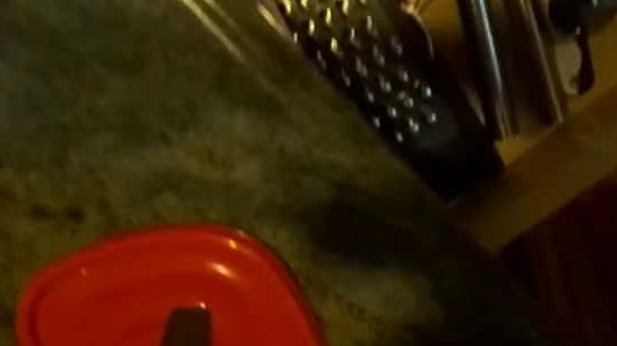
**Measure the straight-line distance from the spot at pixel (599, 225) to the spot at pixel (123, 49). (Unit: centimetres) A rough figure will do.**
roughly 90 centimetres

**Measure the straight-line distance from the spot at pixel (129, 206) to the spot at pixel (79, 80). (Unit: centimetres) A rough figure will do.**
roughly 6 centimetres

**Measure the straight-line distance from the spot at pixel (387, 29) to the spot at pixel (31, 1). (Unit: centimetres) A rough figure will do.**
roughly 19 centimetres

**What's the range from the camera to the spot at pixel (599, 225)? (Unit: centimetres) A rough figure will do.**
roughly 113 centimetres

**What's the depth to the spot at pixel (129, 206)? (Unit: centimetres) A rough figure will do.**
roughly 40 centimetres

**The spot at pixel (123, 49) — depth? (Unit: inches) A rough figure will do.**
roughly 14 inches

